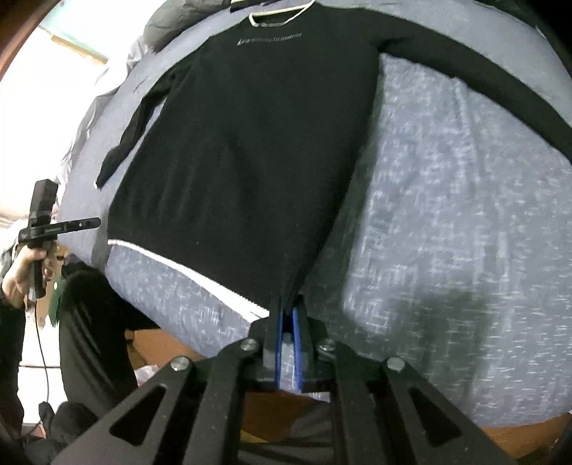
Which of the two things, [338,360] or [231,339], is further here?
[231,339]

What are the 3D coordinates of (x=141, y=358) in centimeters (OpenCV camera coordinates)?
(-69.6, 54.4, 78.8)

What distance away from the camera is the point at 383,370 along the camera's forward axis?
6.5 cm

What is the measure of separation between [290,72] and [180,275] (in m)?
0.292

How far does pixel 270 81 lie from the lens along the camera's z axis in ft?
0.749

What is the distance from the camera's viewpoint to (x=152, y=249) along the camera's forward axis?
22.6cm

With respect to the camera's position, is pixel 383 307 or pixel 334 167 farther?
pixel 334 167

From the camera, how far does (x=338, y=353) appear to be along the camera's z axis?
0.253 ft

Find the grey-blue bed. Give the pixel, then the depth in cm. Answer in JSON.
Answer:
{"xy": [446, 214], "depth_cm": 14.0}

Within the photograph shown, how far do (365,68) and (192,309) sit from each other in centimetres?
35.0

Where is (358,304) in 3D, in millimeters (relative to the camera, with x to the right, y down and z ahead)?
(54, 44, 154)

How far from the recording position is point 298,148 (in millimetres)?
192

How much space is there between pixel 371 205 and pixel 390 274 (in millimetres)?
58

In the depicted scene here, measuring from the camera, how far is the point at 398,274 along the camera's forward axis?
0.147 metres

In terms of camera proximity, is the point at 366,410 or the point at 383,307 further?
the point at 383,307

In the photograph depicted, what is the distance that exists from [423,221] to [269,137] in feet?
0.551

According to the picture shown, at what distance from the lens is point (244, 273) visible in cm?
18.1

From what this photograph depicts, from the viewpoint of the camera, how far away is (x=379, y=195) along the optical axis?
0.555 ft
